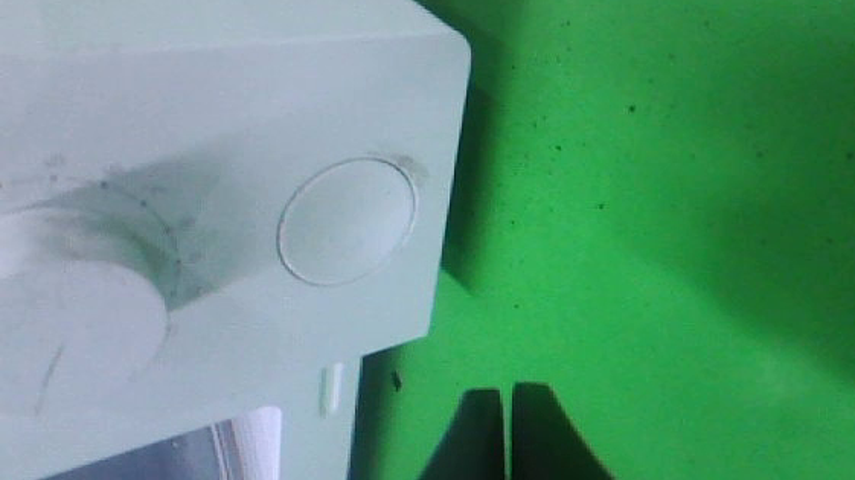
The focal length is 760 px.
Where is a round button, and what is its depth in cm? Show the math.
Location: (346, 220)
Endpoints: (293, 273), (398, 169)
Size in pixels = √((398 - 293)² + (273 - 169)²) = 148 px
Real size ≈ 3.4 cm
Distance from the camera = focal length · real size / size in pixels = 760 · 3.4 / 148 = 17.5 cm
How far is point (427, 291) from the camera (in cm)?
20.7
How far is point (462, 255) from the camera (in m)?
0.22
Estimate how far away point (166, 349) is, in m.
0.17
